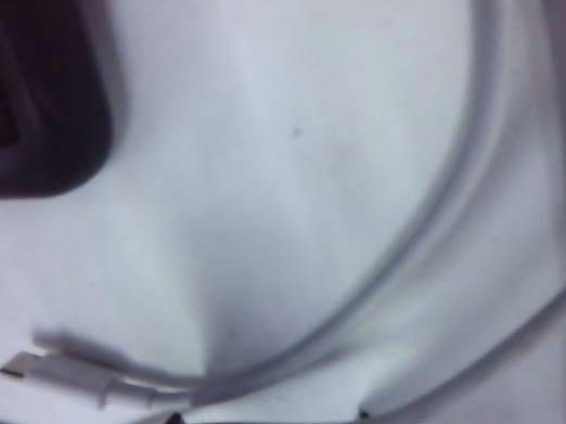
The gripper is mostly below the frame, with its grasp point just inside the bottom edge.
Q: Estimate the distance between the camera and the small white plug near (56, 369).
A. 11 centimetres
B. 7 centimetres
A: A.
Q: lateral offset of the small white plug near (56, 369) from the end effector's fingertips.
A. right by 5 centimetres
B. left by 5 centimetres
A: B.
